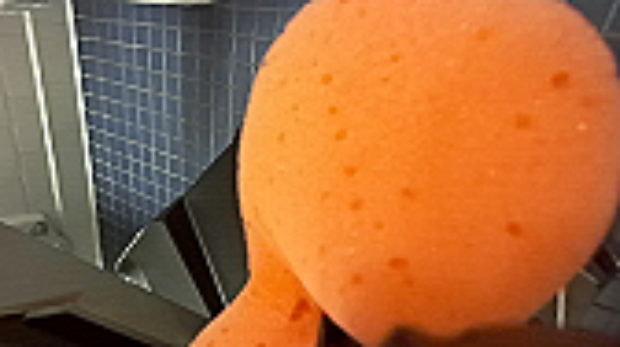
depth of the spot at pixel <145, 145>
[A] 133 centimetres [B] 87 centimetres
[B]

Say which is more distant from the camera: the spot at pixel <153, 256> or the blue floor at <156, 112>.
[A] the spot at pixel <153, 256> [B] the blue floor at <156, 112>
[B]

How far from the camera would you say the spot at pixel <94, 16> is?
[A] 21 centimetres [B] 83 centimetres [C] 42 centimetres [D] 164 centimetres
[B]

closest to cam between the spot at pixel <131, 116> and the spot at pixel <215, 97>?
[A] the spot at pixel <131, 116> [B] the spot at pixel <215, 97>
[B]

